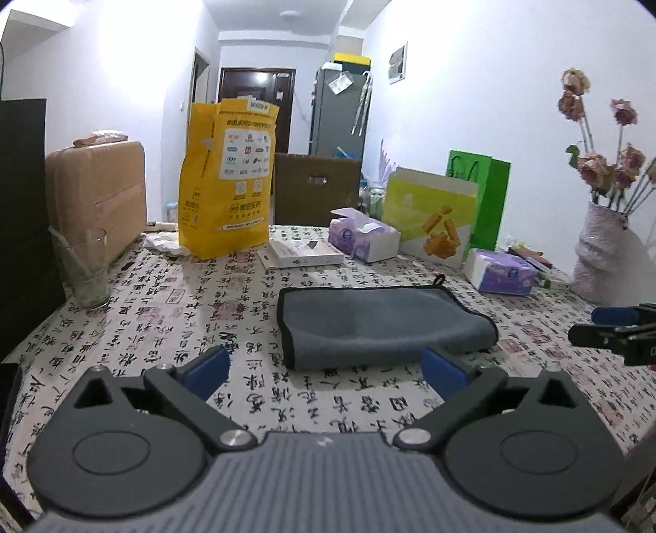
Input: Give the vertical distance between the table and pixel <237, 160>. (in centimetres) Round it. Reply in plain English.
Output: Its height is 19 cm.
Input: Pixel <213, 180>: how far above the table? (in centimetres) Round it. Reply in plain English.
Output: It's 15 cm up.
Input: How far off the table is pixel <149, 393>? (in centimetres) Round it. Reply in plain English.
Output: Its height is 16 cm.
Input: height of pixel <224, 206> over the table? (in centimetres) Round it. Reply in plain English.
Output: Its height is 10 cm.
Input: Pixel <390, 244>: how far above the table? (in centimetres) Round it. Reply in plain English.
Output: Its height is 3 cm.
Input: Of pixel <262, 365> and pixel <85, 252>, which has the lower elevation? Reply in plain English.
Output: Pixel <262, 365> is lower.
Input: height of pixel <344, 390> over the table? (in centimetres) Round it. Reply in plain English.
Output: It's 0 cm up.
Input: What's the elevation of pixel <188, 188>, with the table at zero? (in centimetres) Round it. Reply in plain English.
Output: It's 13 cm up.
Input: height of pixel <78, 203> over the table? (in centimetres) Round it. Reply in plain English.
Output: Its height is 15 cm.
